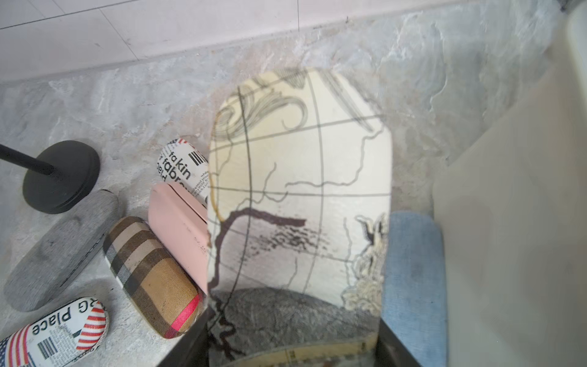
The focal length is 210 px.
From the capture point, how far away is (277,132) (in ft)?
0.199

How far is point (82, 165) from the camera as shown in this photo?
0.329 metres

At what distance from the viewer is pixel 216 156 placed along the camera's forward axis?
0.067 meters

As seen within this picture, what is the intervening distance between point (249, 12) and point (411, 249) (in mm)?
421

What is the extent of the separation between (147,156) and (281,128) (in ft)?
1.166

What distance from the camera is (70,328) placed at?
0.782 ft

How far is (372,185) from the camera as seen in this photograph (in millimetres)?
61

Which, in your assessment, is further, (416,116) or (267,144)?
(416,116)

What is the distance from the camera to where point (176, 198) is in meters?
0.241

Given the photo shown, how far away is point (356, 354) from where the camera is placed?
0.065 m

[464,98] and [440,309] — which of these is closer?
[440,309]

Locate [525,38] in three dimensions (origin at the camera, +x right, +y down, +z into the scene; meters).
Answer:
(0.370, -0.224, 0.317)

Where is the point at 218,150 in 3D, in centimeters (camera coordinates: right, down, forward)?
(-2.1, -1.3, 6.6)

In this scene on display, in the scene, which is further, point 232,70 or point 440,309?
point 232,70

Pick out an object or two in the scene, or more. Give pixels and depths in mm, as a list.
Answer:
- map-print case (298, 190): 61 mm
- light blue case (413, 270): 208 mm

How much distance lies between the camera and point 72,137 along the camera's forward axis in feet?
1.210

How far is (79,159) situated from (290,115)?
1.422ft

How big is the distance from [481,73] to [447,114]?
8.9 cm
